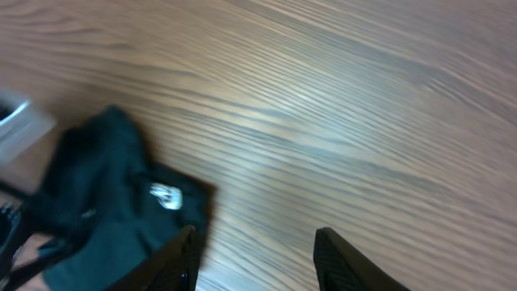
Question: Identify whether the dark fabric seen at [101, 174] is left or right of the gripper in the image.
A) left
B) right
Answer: A

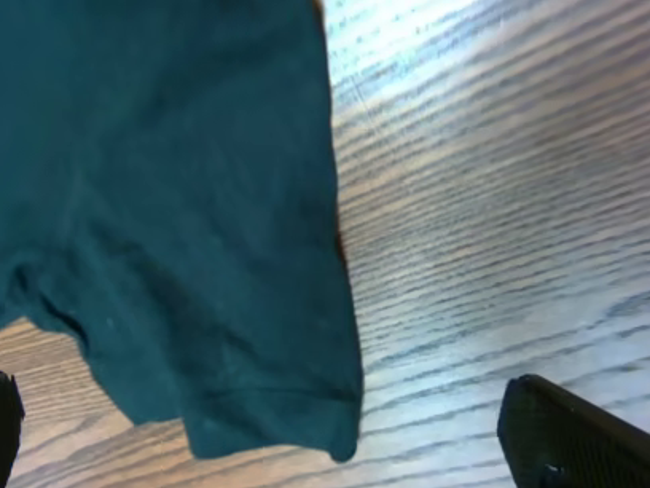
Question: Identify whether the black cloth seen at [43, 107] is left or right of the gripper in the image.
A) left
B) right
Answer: A

